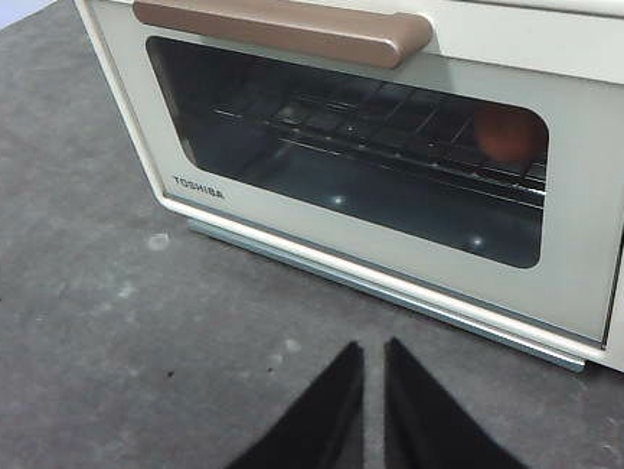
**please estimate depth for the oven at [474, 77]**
about 0.245 m

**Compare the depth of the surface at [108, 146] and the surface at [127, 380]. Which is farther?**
the surface at [108, 146]

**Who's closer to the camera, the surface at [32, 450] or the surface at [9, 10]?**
the surface at [32, 450]

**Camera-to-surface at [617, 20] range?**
about 0.199 m

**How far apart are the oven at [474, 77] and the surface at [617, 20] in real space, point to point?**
about 0.058 m

